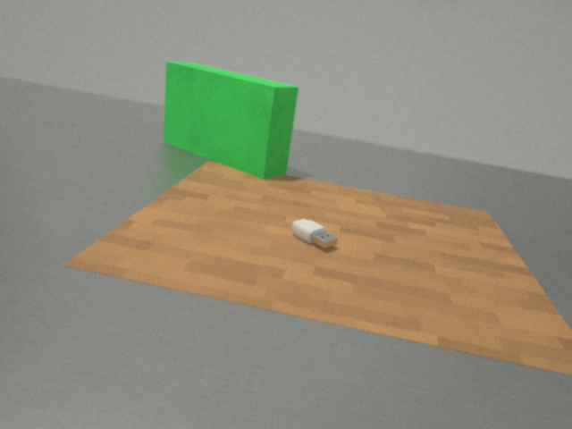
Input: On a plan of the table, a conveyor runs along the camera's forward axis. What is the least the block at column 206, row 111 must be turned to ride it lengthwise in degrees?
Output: 55
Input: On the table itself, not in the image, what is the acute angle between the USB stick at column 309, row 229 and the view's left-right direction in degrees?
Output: 47
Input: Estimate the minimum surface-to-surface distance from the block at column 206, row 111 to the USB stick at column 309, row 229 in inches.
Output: 4.2
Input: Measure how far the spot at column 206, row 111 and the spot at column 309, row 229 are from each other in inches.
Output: 7.8
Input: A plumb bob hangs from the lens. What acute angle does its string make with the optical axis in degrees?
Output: 69
